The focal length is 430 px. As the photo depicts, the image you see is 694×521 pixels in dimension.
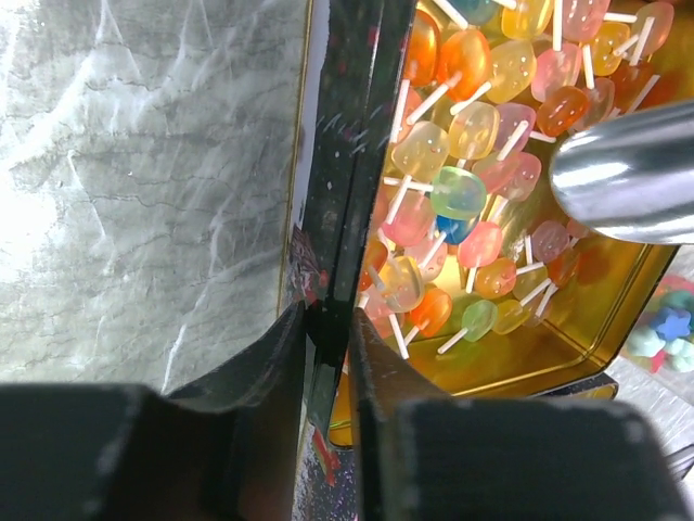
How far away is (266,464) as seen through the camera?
6.7 centimetres

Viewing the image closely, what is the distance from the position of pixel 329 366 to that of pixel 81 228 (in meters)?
0.09

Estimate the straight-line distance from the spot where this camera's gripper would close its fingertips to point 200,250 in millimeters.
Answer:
52

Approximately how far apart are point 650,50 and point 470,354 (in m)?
0.16

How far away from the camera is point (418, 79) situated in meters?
0.15

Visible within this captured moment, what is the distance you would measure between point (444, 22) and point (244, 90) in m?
0.07

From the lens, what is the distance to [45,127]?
116 mm

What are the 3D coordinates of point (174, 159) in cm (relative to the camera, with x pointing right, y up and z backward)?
(-5.4, 3.3, -13.4)

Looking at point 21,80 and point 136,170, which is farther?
point 136,170

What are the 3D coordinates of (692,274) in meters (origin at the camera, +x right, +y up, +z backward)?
(0.284, -0.009, -0.344)

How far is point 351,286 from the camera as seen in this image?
12.7cm

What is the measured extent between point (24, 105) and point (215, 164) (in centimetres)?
5.2

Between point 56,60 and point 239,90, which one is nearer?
point 56,60

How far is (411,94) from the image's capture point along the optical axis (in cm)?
14.8

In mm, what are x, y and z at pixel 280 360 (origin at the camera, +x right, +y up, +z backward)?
(-14, -21, -93)

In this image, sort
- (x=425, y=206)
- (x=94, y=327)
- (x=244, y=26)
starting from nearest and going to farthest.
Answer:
(x=244, y=26) < (x=94, y=327) < (x=425, y=206)

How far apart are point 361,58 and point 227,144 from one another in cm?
5.6

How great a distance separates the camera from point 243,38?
4.99 inches

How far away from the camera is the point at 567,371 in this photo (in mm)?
224

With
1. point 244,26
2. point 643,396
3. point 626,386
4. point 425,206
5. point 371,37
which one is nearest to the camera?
point 371,37

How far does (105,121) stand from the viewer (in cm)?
12.1

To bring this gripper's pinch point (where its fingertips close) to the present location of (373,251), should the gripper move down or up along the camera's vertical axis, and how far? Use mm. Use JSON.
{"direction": "up", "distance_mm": 22}

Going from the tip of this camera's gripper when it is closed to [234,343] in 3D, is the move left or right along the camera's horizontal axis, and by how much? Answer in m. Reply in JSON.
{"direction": "left", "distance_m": 0.041}

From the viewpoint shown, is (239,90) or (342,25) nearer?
(342,25)

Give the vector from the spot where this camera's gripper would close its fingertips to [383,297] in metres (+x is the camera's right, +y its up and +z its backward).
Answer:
(0.022, 0.003, -0.031)

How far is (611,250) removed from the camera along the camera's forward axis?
22.4 cm

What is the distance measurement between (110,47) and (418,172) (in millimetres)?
107
